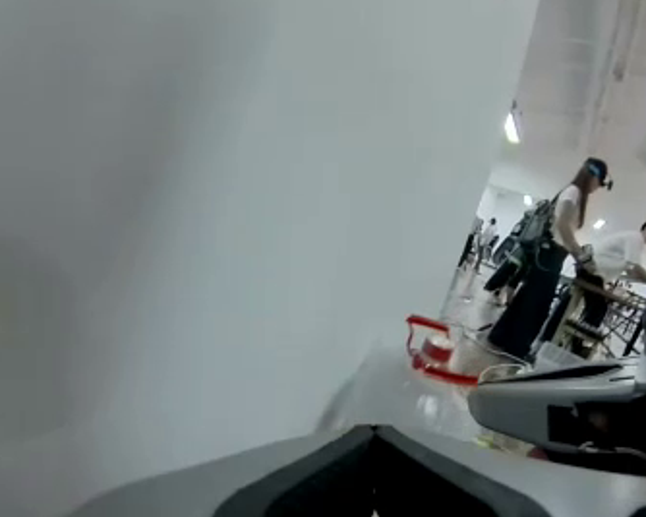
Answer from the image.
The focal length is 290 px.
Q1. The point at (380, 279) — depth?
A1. It's about 0.623 meters away.

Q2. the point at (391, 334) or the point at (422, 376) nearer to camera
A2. The point at (422, 376) is nearer.

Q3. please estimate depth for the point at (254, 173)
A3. It's roughly 0.326 meters from the lens.

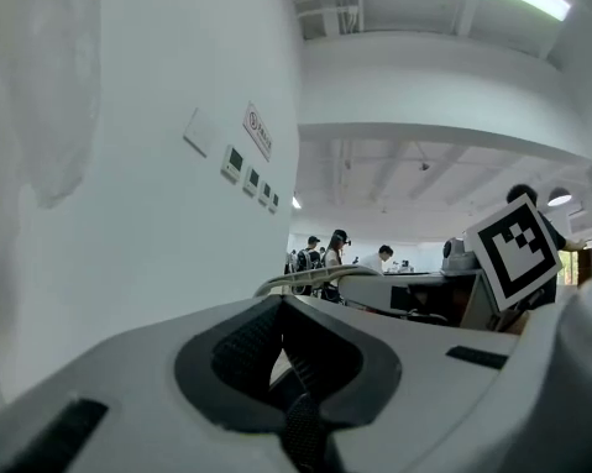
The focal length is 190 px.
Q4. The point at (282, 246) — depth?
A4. It's about 1.131 meters away.

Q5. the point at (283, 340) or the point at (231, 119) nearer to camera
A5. The point at (283, 340) is nearer.

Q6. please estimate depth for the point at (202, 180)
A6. It's roughly 0.397 meters from the lens.

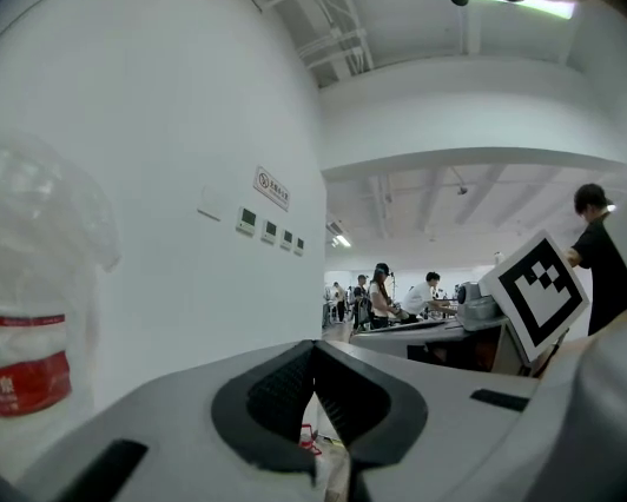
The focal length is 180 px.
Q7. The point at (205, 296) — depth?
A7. It's about 0.471 meters away.

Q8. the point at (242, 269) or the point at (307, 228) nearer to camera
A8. The point at (242, 269) is nearer.

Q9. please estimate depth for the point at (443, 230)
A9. It's roughly 4.060 meters from the lens.

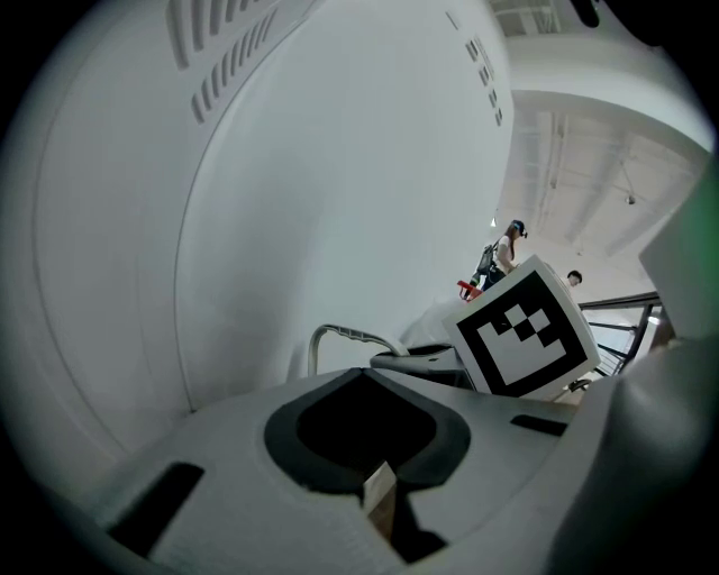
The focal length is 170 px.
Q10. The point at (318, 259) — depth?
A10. It's about 0.283 meters away.

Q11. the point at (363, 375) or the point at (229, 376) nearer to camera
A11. The point at (363, 375) is nearer.

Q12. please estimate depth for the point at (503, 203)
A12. It's roughly 3.456 meters from the lens.

